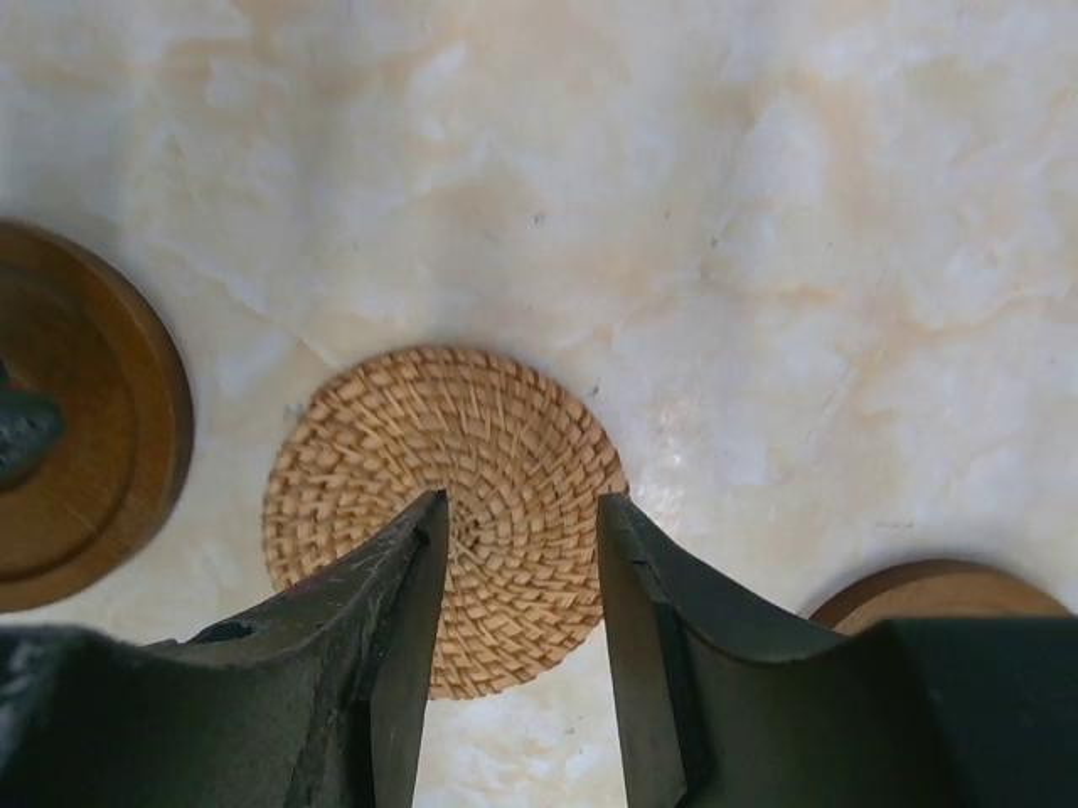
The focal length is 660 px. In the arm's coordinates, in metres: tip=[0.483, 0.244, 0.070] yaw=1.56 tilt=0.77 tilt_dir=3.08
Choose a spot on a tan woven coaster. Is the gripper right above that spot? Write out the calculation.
Tan woven coaster: at (465, 421)
Where the gripper would land: (517, 465)
Offset right in the image ≈ -0.015 m
Offset up in the image ≈ 0.013 m
Image right, in the arm's axes = (cos(yaw), sin(yaw)) = (cos(1.56), sin(1.56)) = (0.011, 1.000)
Image up, in the arm's axes = (-sin(yaw), cos(yaw)) = (-1.000, 0.011)
Move = offset right × image right + offset up × image up = -0.015 × (0.011, 1.000) + 0.013 × (-1.000, 0.011) = (-0.013, -0.015) m
Goal = tip + move = (0.483, 0.244) + (-0.013, -0.015) = (0.470, 0.229) m
Distance to move = √((-0.013)² + (-0.015)²) = 0.01985 m
Lined up (within 0.02 m)? 0.01985 < 0.02, so yes
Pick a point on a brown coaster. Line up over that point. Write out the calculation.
Brown coaster: at (85, 340)
Where the gripper would land: (517, 465)
Offset right in the image ≈ -0.115 m
Offset up in the image ≈ 0.035 m
Image right, in the arm's axes = (cos(yaw), sin(yaw)) = (cos(1.56), sin(1.56)) = (0.011, 1.000)
Image up, in the arm's axes = (-sin(yaw), cos(yaw)) = (-1.000, 0.011)
Move = offset right × image right + offset up × image up = -0.115 × (0.011, 1.000) + 0.035 × (-1.000, 0.011) = (-0.036, -0.115) m
Goal = tip + move = (0.483, 0.244) + (-0.036, -0.115) = (0.447, 0.129) m
Distance to move = √((-0.036)² + (-0.115)²) = 0.121 m
Lined up to begin with (within 0.02 m)? 0.121 ≥ 0.02, so no
